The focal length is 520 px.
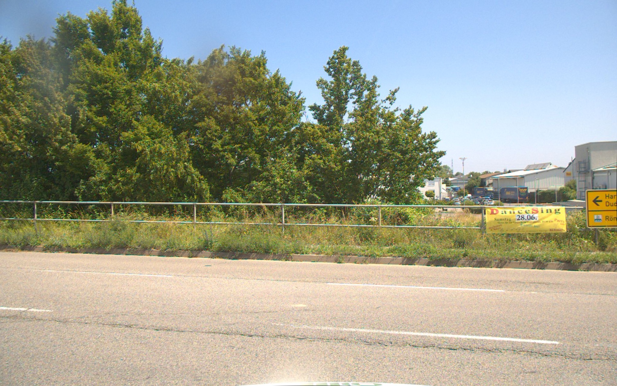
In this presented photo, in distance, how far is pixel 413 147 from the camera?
65.6 feet

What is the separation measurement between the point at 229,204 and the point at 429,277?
1145cm

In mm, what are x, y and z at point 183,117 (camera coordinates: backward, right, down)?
(-20120, -5029, -2685)

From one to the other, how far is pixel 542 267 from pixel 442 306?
5.73 meters

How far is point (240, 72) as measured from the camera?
2023cm

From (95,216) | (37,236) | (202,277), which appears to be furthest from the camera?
(95,216)

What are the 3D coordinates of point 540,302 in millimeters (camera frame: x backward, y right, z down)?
(-7543, 3296, 1559)

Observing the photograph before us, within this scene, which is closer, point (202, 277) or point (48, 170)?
point (202, 277)

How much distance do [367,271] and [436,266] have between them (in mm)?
2081

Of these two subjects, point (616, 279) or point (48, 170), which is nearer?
point (616, 279)

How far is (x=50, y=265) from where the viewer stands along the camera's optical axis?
1145 cm

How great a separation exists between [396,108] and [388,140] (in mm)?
1202

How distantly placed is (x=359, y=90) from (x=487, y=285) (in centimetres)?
1324

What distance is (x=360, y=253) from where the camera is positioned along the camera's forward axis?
1277cm

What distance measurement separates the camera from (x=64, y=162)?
64.1 ft

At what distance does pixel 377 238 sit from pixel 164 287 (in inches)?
324

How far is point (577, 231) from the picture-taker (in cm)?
1437

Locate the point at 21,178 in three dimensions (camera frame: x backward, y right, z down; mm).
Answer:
(-23001, -12947, -501)

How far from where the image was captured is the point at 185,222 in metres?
16.9

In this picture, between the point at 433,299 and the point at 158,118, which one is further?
the point at 158,118

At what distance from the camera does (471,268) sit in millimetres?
11580

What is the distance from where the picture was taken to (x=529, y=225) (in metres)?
14.7

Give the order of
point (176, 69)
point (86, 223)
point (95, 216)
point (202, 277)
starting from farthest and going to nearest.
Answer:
point (176, 69), point (95, 216), point (86, 223), point (202, 277)
